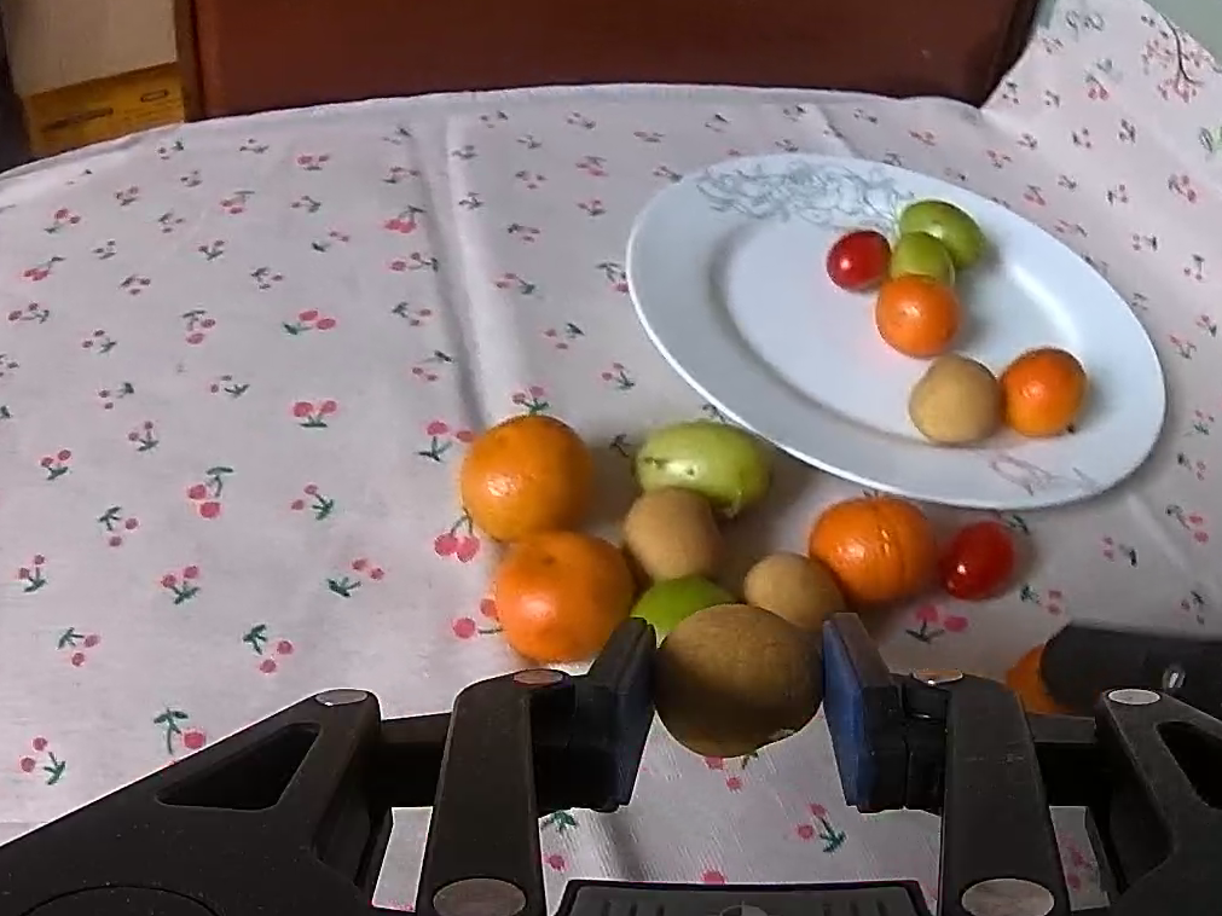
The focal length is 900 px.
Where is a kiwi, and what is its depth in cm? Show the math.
Position in the image: (736, 680)
Endpoints: (738, 603), (738, 757)
Size in the image = 757 - 603 = 154 px
Actual size ≈ 2.5 cm
Distance = focal length * actual size / size in the image = 900 * 2.5 / 154 = 14.6 cm
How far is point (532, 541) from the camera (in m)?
0.209
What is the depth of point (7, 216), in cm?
28.7
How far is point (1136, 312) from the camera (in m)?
0.384
